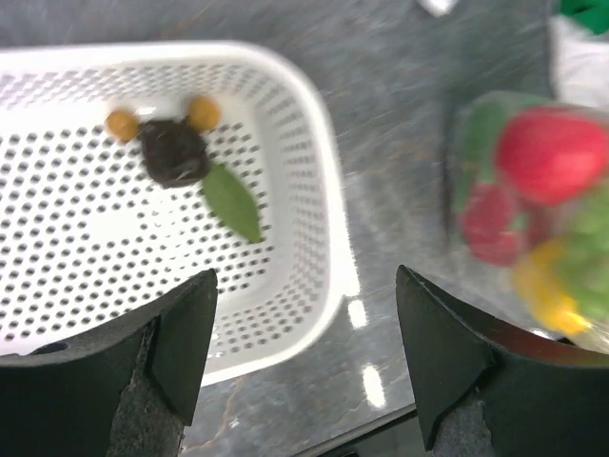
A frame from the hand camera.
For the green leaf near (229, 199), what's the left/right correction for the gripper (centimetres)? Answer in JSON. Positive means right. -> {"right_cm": -7.1}
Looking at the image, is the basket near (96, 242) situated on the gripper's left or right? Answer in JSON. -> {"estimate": "left"}
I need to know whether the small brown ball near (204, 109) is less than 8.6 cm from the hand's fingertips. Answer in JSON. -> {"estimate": false}
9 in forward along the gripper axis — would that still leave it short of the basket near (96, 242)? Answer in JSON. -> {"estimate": false}
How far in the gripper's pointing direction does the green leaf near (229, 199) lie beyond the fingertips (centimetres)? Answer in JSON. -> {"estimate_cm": 15.8}
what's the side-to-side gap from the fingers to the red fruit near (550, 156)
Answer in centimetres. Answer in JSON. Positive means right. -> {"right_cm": 17.5}
